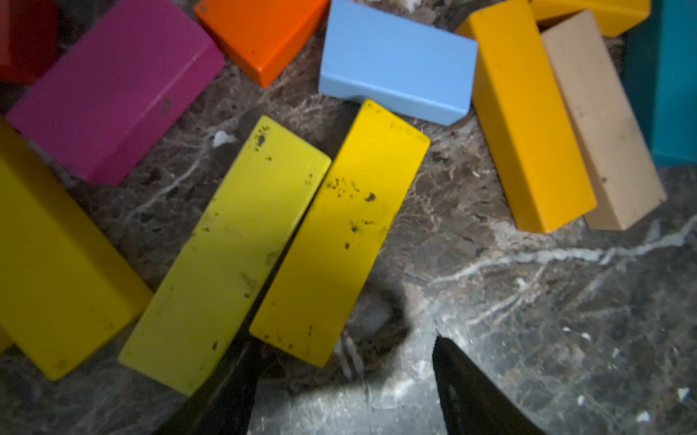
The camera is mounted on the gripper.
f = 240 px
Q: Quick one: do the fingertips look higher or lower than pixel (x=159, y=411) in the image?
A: higher
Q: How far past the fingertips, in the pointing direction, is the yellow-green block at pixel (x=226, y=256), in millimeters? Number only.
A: 6
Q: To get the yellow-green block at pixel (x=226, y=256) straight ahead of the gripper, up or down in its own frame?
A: up
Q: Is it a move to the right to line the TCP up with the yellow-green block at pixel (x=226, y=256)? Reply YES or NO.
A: NO
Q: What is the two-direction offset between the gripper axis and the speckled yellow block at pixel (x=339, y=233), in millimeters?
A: 1 to the left; 41 up
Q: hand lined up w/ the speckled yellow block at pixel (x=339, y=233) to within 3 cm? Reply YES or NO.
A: NO
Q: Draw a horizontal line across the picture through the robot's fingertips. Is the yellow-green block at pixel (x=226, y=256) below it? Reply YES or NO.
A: NO
